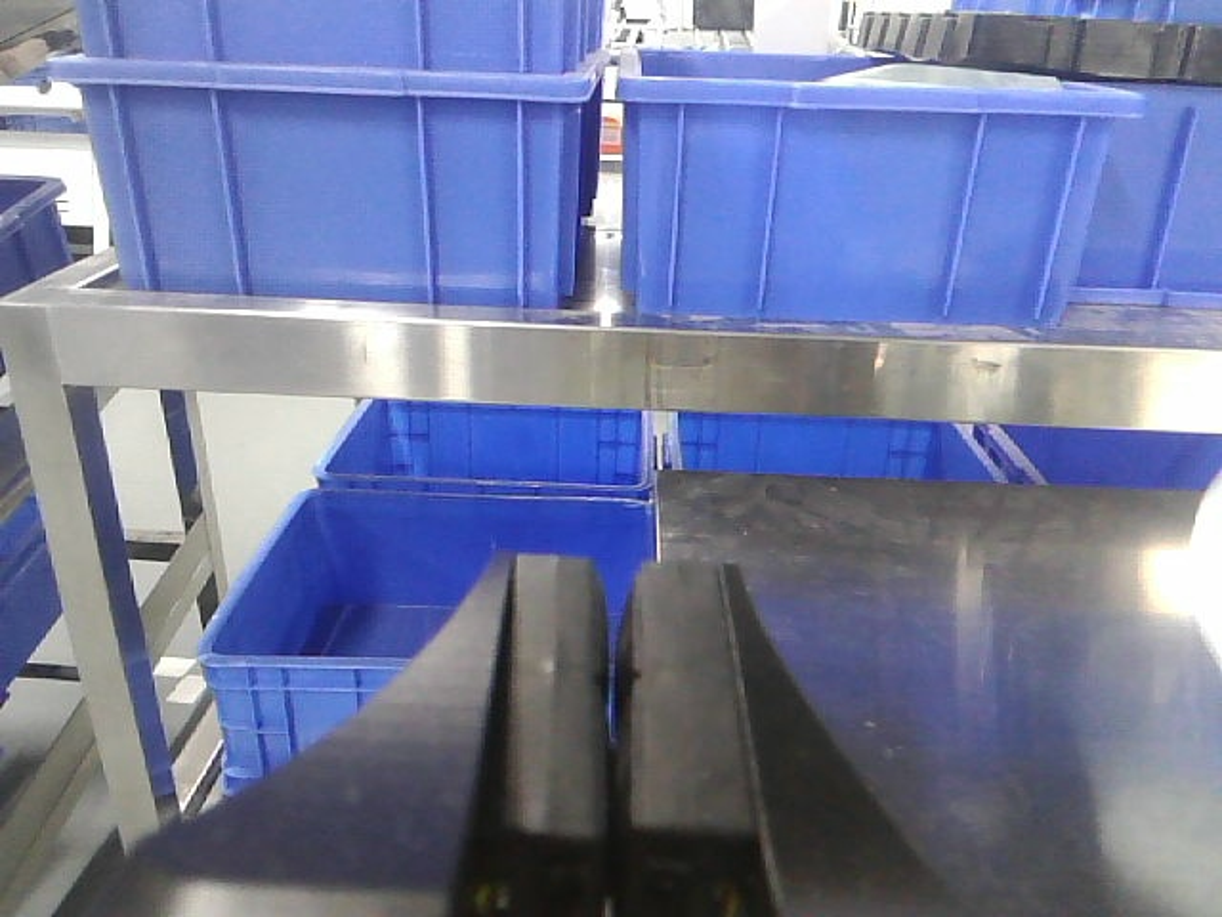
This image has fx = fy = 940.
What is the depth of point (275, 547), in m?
1.006
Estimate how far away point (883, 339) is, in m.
0.627
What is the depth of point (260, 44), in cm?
61.0
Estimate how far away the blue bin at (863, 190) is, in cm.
64.6
